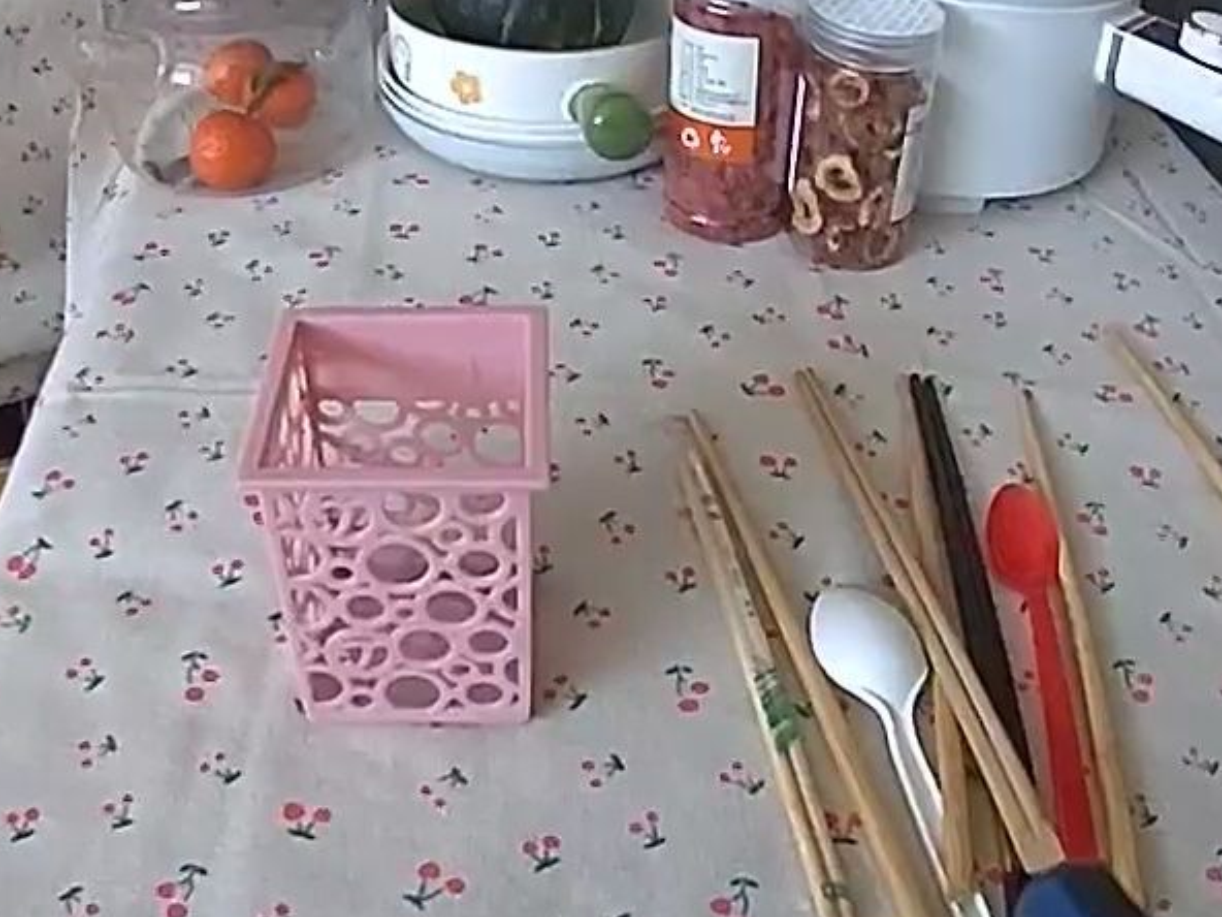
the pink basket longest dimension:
0.119 metres.
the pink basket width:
0.069 metres.
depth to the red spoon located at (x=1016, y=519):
0.414 metres.
